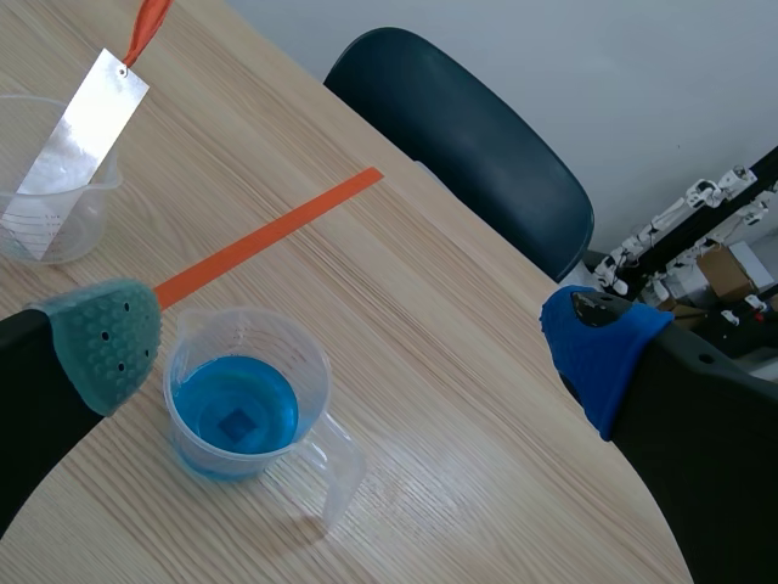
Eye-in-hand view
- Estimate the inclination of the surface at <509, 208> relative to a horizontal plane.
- approx. 63°
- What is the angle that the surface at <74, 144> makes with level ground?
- approx. 54°
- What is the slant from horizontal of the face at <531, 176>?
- approx. 42°
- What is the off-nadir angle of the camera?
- approx. 42°
